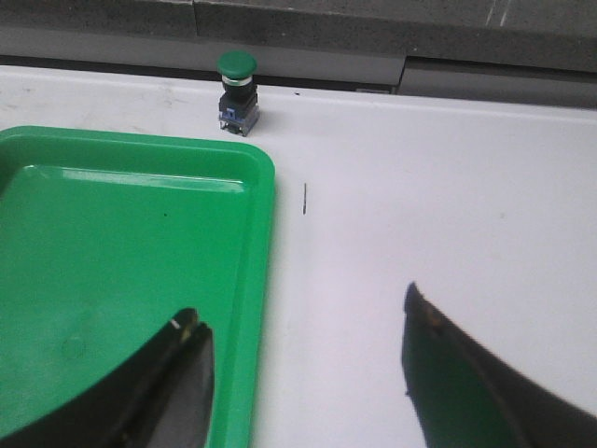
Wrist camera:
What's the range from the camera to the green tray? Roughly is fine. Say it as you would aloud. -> Thirty-nine centimetres
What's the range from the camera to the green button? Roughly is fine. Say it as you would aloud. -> Forty-two centimetres
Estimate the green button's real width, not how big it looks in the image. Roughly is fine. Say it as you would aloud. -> Three centimetres
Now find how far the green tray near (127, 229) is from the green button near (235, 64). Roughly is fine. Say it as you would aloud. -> Eighteen centimetres
